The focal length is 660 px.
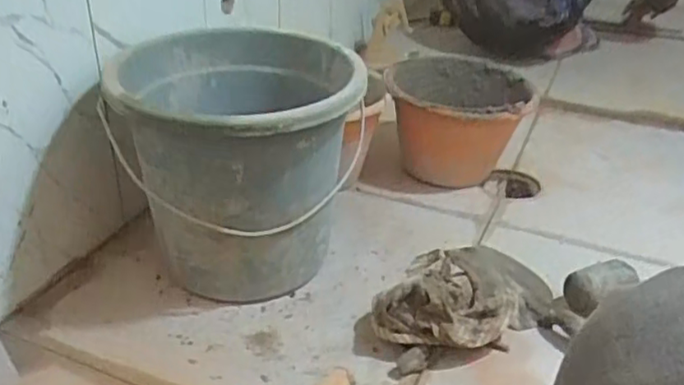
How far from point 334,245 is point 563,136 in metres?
0.58

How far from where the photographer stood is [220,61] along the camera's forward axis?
0.95 meters

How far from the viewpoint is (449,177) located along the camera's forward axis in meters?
1.14

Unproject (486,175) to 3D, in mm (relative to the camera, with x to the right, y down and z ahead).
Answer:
(252, -29, 1154)

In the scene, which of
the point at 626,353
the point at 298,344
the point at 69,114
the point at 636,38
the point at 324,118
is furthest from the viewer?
the point at 636,38

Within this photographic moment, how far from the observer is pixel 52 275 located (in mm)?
889

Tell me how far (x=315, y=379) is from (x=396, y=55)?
1172 mm

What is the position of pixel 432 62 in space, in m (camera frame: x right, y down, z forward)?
(0.156, -0.224, 1.133)

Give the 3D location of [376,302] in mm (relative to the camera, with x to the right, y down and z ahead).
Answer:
(41, 130, 785)

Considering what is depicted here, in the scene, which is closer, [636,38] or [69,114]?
[69,114]

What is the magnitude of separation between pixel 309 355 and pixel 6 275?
1.271 feet

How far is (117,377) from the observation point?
749 millimetres

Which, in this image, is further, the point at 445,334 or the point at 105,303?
the point at 105,303

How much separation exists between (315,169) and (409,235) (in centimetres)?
29.1

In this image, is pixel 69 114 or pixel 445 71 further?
pixel 445 71

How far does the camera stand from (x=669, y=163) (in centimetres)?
122.5

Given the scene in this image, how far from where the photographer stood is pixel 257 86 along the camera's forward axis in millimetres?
936

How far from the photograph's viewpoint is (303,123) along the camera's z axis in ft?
2.27

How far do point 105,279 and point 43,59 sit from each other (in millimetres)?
294

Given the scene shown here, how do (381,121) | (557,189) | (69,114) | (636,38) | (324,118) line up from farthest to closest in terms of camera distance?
(636,38), (557,189), (381,121), (69,114), (324,118)

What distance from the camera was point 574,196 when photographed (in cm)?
113.9

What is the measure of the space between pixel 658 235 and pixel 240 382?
67.3cm

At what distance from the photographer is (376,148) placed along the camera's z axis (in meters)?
1.06
